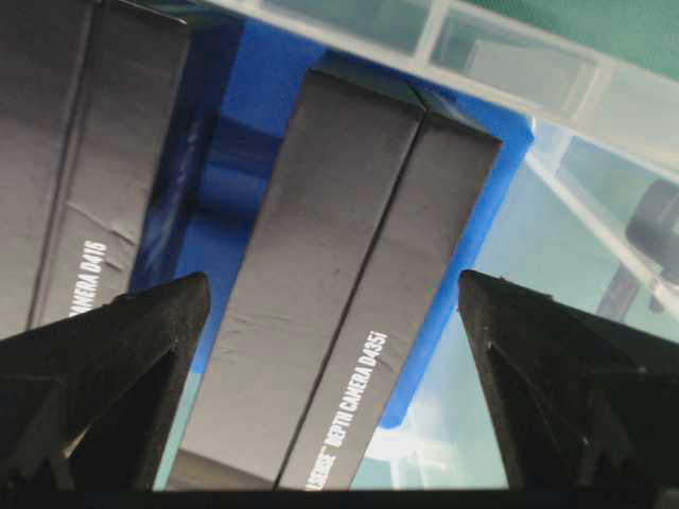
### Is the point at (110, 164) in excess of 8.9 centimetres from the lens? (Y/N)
Y

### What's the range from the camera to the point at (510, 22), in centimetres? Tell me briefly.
Seen from the camera, the point at (510, 22) lies at a depth of 11.9 centimetres.

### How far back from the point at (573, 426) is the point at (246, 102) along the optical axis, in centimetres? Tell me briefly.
In this image, the point at (246, 102) is behind the point at (573, 426) by roughly 15.6 centimetres.

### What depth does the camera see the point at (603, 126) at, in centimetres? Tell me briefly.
The z-distance from the camera to the point at (603, 126) is 12.5 centimetres.

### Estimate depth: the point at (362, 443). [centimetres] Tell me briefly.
The point at (362, 443) is at a depth of 20.7 centimetres.

